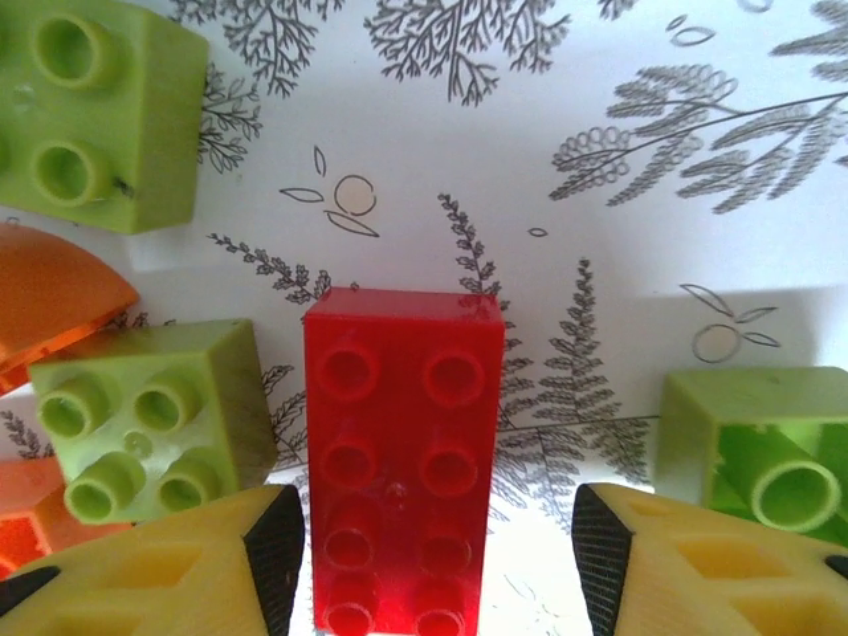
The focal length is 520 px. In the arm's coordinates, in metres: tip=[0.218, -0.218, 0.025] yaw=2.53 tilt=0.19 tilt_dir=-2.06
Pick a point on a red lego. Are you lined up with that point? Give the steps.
Red lego: at (400, 451)
Going straight down, the gripper lands at: (438, 507)
Error right in the picture ≈ -0.005 m
Error up in the picture ≈ 0.015 m
Picture right, in the arm's axes = (cos(yaw), sin(yaw)) = (cos(2.53), sin(2.53)) = (-0.819, 0.574)
Picture up, in the arm's axes = (-sin(yaw), cos(yaw)) = (-0.574, -0.819)
Move = error right · picture right + error up · picture up = -0.005 · (-0.819, 0.574) + 0.015 · (-0.574, -0.819) = (-0.005, -0.015) m
Goal = tip + move = (0.218, -0.218) + (-0.005, -0.015) = (0.213, -0.233) m
Length of the move = √((-0.005)² + (-0.015)²) = 0.016 m
Lined up (within 0.02 m)? 0.016 < 0.02, so yes
